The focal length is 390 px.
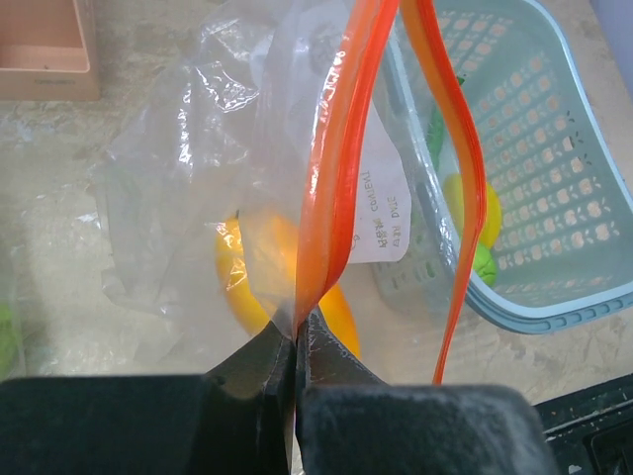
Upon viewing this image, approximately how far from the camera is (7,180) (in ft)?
1.112

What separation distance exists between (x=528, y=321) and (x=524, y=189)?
210mm

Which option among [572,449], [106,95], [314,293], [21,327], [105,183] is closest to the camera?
[314,293]

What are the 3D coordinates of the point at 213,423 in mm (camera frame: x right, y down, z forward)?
(-11, 18, 37)

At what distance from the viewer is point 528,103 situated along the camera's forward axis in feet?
1.283

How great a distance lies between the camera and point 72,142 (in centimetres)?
36.5

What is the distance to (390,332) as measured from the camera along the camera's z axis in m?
0.407

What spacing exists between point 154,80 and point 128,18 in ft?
0.274

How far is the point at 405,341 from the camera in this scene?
40.9 cm

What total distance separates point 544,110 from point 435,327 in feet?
0.814

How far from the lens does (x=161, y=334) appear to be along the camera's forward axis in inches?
13.44

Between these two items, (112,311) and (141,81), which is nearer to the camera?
(112,311)

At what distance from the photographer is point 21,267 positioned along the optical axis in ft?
1.062

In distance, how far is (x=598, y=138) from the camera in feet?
1.100

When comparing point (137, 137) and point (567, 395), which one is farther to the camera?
point (567, 395)

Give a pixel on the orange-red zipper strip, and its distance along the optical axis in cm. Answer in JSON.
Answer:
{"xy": [332, 178], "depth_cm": 8.7}

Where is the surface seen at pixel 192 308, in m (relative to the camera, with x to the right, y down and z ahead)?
(-0.117, 0.061, 0.347)

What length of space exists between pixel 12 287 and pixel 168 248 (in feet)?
0.427
